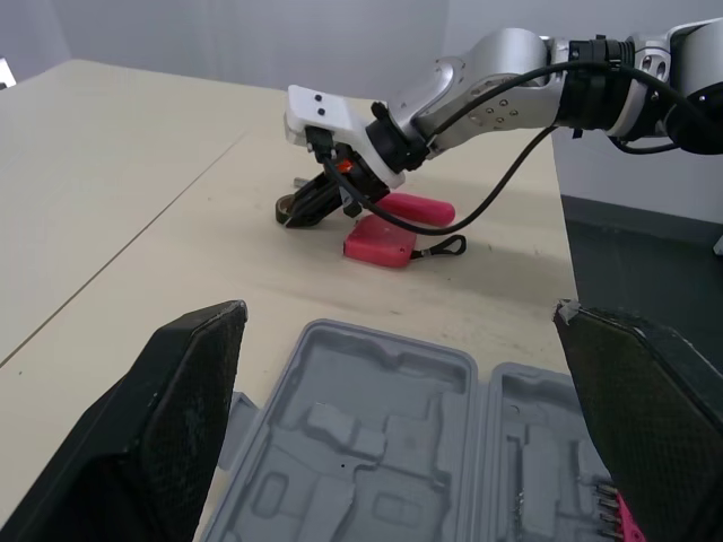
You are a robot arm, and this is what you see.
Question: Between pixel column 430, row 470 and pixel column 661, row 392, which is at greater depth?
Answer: pixel column 430, row 470

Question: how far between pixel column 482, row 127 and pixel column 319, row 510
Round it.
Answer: approx. 27 cm

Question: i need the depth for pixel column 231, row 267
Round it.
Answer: approx. 38 cm

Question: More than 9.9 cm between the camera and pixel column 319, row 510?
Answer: yes

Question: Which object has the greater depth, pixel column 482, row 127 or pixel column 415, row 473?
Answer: pixel column 482, row 127

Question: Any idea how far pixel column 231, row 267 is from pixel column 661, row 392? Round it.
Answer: approx. 35 cm

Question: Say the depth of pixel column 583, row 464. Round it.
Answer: approx. 24 cm

